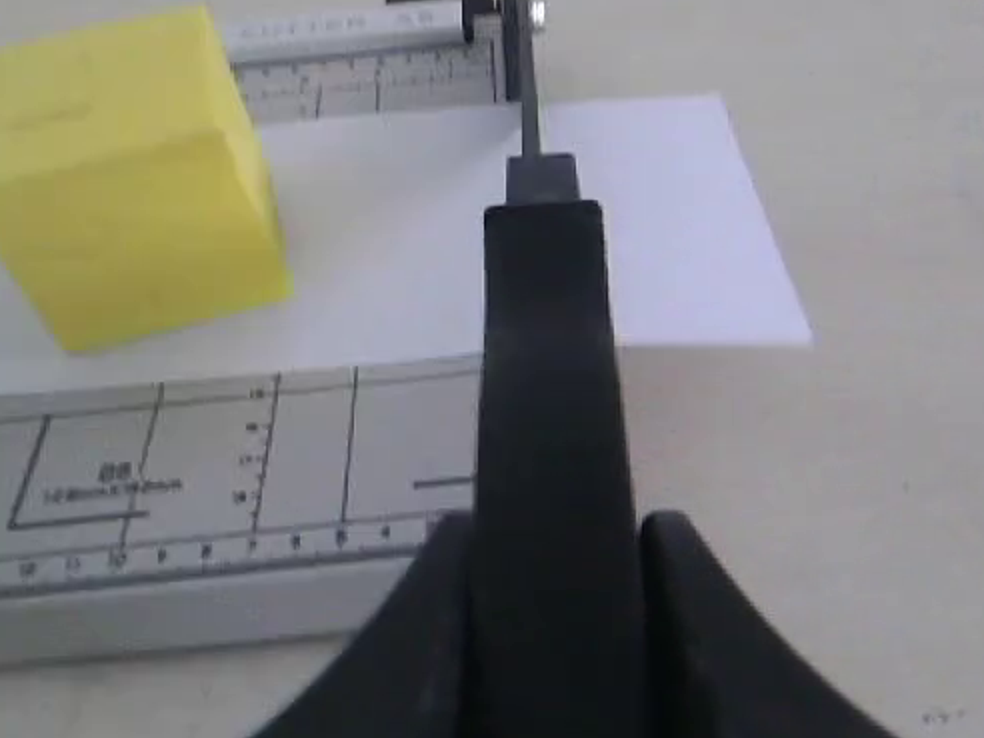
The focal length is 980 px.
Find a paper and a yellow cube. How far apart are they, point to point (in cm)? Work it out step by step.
Paper: at (381, 195), depth ≈ 29.8 cm
Yellow cube: at (111, 177), depth ≈ 23.4 cm
Gap across the image ≈ 5.2 cm
Depth gap = 29.8 - 23.4 = 6.4 cm
Straight-line distance = √(gap across the image² + depth gap²) = √(5.2² + 6.4²) = 8.2 cm
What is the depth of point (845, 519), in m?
0.26
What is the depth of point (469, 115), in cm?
31.8
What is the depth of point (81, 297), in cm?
25.6
